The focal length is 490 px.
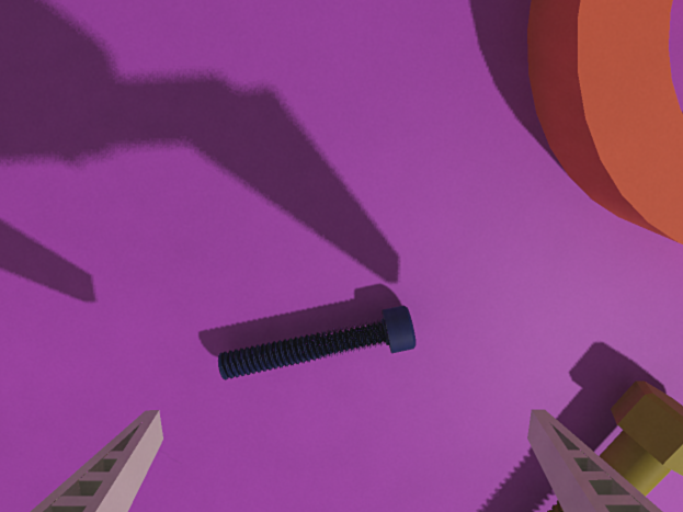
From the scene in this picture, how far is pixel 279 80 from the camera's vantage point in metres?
0.120

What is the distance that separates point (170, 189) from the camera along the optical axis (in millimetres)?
127

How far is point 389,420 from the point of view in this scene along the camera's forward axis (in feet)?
0.506

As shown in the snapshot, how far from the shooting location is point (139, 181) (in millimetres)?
126

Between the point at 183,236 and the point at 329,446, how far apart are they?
8.0cm

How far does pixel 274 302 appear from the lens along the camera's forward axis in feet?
0.455

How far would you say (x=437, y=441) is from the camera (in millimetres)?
158

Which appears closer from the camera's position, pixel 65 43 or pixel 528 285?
pixel 65 43

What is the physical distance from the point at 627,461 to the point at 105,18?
0.183 m

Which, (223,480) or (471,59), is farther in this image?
(223,480)

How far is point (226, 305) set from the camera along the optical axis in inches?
5.44

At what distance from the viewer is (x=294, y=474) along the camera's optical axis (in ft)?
0.521

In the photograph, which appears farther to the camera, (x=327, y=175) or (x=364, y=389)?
(x=364, y=389)

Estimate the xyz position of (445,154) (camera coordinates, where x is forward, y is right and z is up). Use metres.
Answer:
(0.128, 0.027, 0.027)

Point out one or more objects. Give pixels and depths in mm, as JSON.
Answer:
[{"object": "bolt", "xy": [322, 345], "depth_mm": 134}]

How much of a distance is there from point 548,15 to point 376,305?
0.083 m

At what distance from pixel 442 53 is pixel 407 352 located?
0.272 feet

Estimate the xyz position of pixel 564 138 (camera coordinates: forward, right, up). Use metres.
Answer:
(0.118, 0.054, 0.028)
